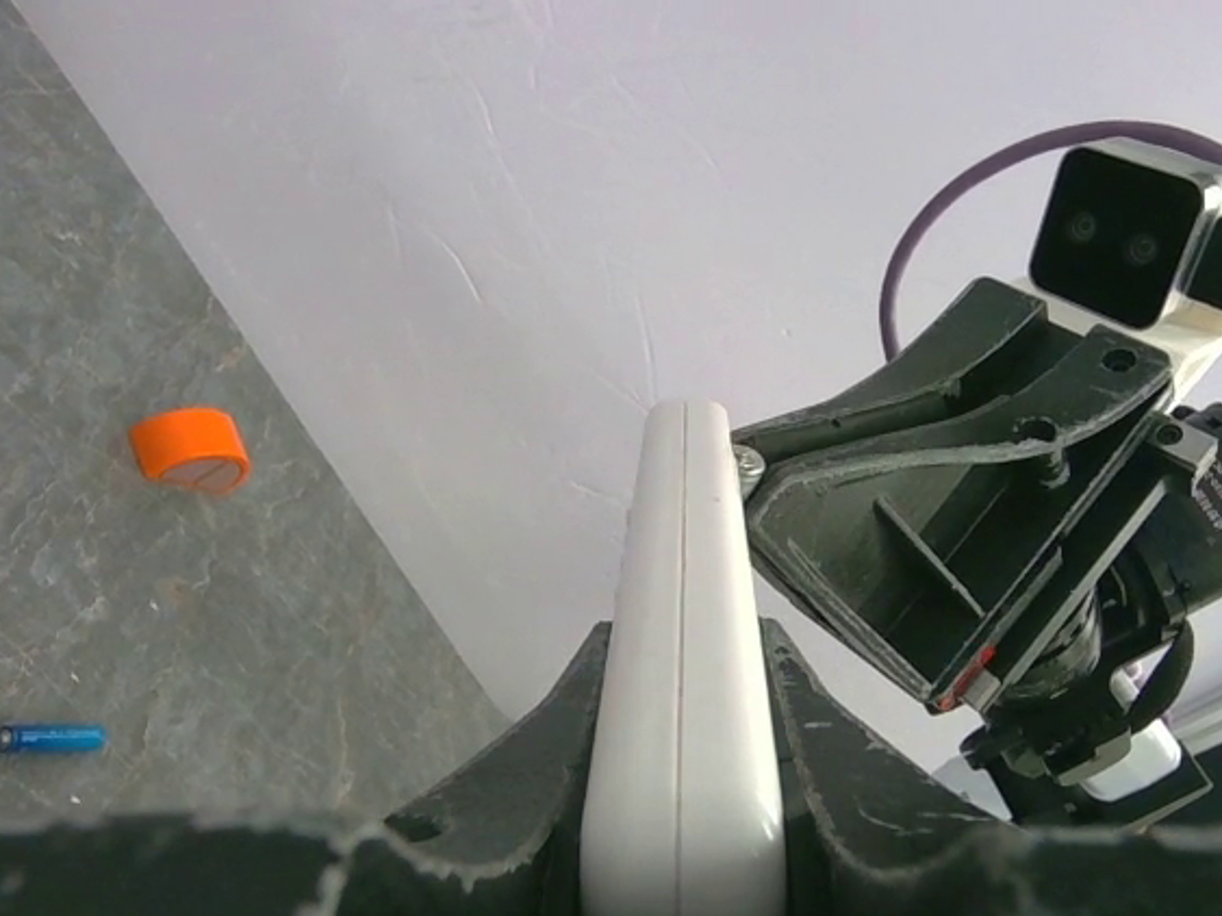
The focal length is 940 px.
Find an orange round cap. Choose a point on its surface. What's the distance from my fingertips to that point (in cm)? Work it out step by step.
Where the fingertips would meet: at (690, 641), depth: about 14.9 cm
Orange round cap: at (185, 443), depth: about 52.6 cm
Forward = object depth - fingertip depth = 52.6 - 14.9 = 37.7 cm
Right of the fingertips: about -29.0 cm
Down from the fingertips: about -6.4 cm
Total distance = sqrt(forward^2 + right^2 + down^2) = sqrt(37.7^2 + (-29.0)^2 + (-6.4)^2) = 48.0 cm
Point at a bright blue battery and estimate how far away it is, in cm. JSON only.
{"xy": [20, 736], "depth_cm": 35.8}
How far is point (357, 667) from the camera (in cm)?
62.4
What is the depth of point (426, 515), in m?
0.787
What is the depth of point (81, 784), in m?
0.382
